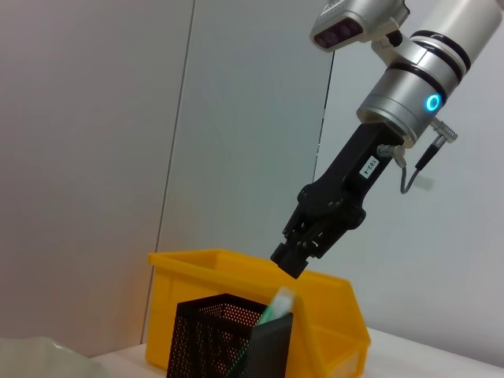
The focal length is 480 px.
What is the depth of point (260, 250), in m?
0.798
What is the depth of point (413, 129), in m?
0.393
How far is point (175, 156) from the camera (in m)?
0.592
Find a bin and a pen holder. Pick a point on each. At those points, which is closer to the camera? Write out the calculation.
Bin: at (329, 339), depth ≈ 54.2 cm
Pen holder: at (217, 340), depth ≈ 36.1 cm
Compare the depths: 36.1 < 54.2
Closer: pen holder
